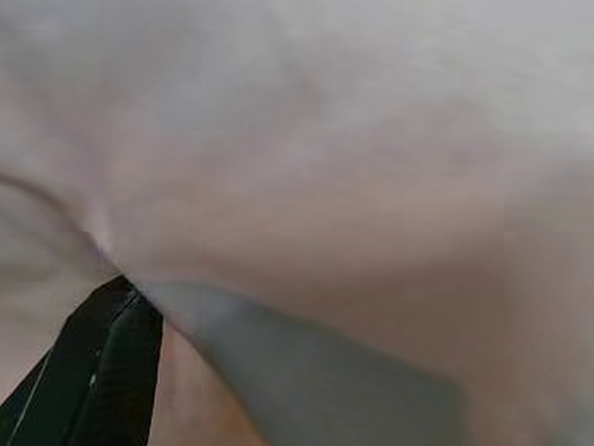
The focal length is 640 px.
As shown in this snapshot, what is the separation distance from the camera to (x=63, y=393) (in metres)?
0.077

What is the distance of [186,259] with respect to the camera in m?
0.086

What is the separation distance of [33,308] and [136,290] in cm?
2.7

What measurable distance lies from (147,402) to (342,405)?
2.7cm

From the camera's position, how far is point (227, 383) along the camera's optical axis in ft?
0.313

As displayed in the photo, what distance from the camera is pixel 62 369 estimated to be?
0.264 feet

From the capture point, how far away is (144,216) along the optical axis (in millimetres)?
85

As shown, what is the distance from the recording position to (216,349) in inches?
3.58

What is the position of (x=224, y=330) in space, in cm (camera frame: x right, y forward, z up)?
(-1.0, 9.0, -1.5)

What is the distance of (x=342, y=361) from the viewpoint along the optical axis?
0.088 meters

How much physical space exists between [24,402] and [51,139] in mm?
34

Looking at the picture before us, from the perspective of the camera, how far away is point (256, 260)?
8.4 cm

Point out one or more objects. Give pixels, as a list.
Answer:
- pillow (317, 112)

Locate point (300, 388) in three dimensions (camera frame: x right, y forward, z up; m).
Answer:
(0.000, 0.091, -0.023)

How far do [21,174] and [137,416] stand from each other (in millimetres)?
37
